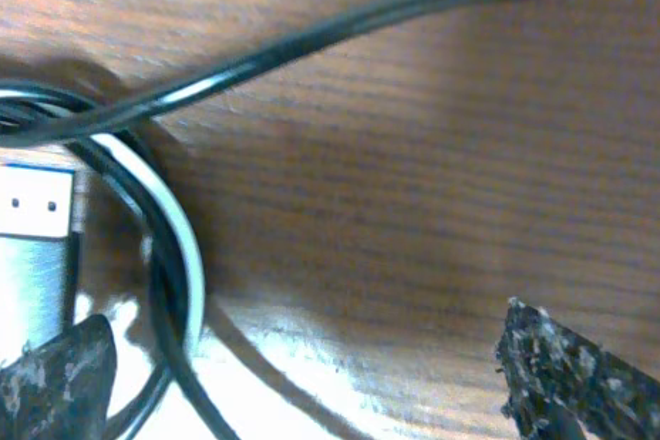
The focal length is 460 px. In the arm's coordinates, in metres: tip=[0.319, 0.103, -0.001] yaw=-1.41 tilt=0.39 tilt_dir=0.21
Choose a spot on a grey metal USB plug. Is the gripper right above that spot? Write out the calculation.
Grey metal USB plug: at (32, 245)
Going straight down, the gripper lands at: (297, 346)
Error right in the picture ≈ -0.061 m
Error up in the picture ≈ 0.022 m
Picture right, in the arm's axes = (cos(yaw), sin(yaw)) = (cos(-1.41), sin(-1.41)) = (0.160, -0.987)
Picture up, in the arm's axes = (-sin(yaw), cos(yaw)) = (0.987, 0.160)
Move = error right × picture right + error up × picture up = -0.061 × (0.160, -0.987) + 0.022 × (0.987, 0.160) = (0.012, 0.064) m
New position = tip + move = (0.319, 0.103) + (0.012, 0.064) = (0.331, 0.167) m
Distance to move = √(0.012² + 0.064²) = 0.065 m
Lined up (within 0.02 m)? 0.065 ≥ 0.02, so no
